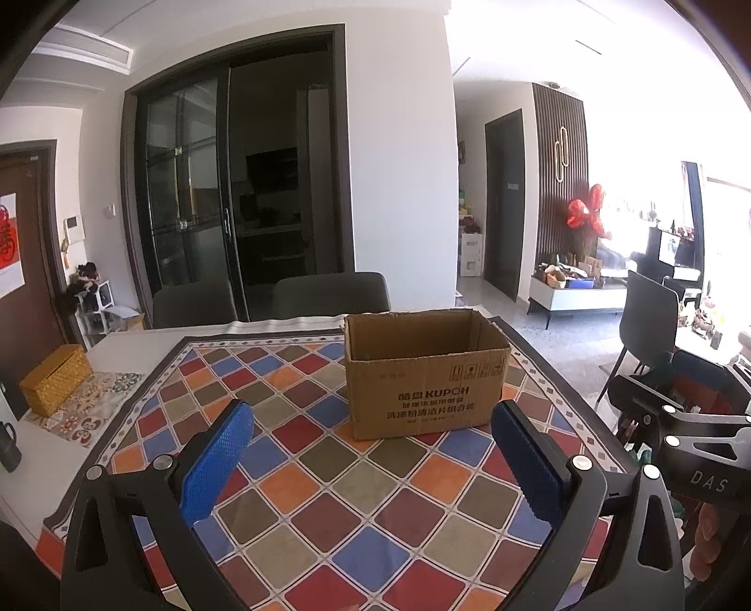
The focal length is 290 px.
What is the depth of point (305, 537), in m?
0.27
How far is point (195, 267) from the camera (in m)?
1.63
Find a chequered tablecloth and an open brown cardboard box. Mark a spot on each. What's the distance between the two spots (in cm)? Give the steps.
Chequered tablecloth: pixel (328, 493), depth ≈ 33.2 cm
Open brown cardboard box: pixel (425, 371), depth ≈ 36.7 cm
Difference across the image ≈ 20.7 cm
Depth difference = 36.7 - 33.2 = 3.5 cm
Distance = √(difference across the image² + depth difference²) = √(20.7² + 3.5²) = 21.0 cm
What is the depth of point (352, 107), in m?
1.21
